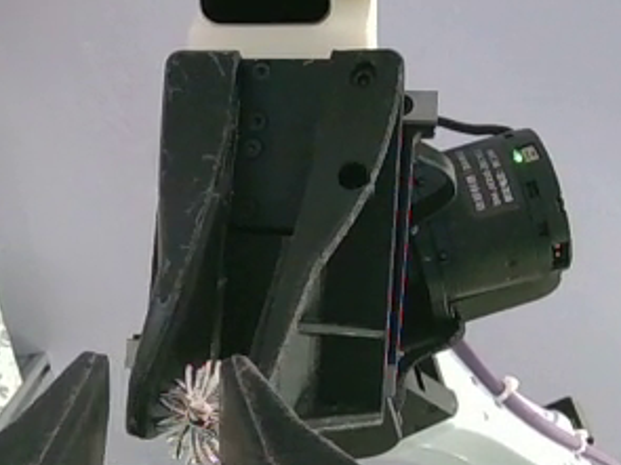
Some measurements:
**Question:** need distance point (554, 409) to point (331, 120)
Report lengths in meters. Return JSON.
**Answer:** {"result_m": 0.373}

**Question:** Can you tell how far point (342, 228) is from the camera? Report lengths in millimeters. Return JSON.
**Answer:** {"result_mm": 199}

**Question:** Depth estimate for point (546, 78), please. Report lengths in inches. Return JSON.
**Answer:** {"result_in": 30.7}

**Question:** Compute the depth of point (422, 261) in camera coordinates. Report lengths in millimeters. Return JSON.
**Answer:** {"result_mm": 311}

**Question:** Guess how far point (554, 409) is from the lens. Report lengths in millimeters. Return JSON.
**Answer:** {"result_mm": 535}

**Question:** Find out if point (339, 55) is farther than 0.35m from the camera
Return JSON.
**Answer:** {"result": false}

